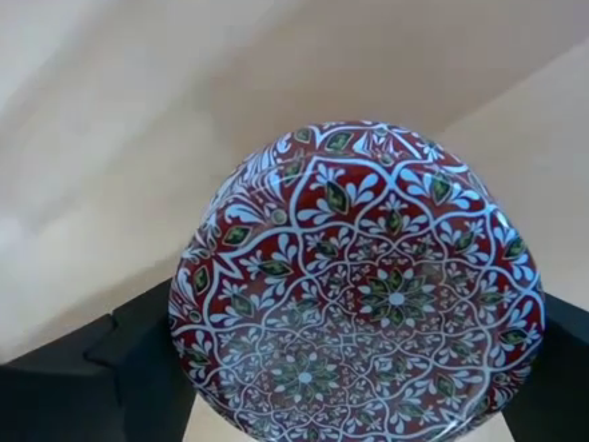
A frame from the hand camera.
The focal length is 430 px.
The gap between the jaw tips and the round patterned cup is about 1.5 inches.
